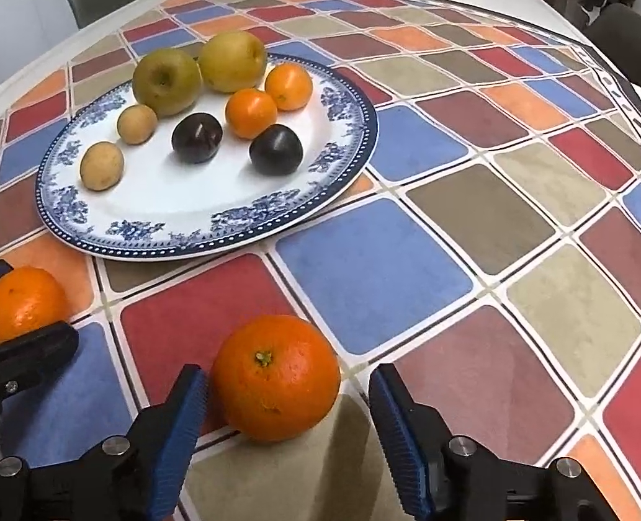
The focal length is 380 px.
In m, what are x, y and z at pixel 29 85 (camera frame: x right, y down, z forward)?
(-0.341, -0.215, 0.323)

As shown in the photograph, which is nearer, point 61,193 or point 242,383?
point 242,383

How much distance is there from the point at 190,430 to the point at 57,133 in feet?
0.918

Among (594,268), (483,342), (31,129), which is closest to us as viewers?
(483,342)

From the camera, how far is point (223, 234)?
0.161m

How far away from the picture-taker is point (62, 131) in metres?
0.220

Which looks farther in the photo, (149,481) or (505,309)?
(505,309)

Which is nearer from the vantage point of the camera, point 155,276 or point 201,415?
point 201,415

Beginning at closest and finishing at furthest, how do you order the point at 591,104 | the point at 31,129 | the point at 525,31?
the point at 31,129
the point at 591,104
the point at 525,31

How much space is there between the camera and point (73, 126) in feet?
0.736

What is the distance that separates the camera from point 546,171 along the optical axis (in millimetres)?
221

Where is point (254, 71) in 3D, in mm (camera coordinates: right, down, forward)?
(-44, -133, 244)

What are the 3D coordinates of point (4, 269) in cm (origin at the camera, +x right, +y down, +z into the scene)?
(-15.0, 0.3, 13.7)

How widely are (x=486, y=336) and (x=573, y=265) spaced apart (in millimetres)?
77

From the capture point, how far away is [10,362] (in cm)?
9.7

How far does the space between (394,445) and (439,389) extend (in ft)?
0.176

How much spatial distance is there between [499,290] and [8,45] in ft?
3.925

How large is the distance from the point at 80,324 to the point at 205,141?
115 mm

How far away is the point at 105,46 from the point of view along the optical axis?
1.224 ft

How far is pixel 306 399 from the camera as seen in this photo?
105 millimetres

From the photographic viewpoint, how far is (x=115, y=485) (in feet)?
0.188

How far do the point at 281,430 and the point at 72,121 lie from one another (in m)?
0.263

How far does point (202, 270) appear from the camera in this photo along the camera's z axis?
16.5cm
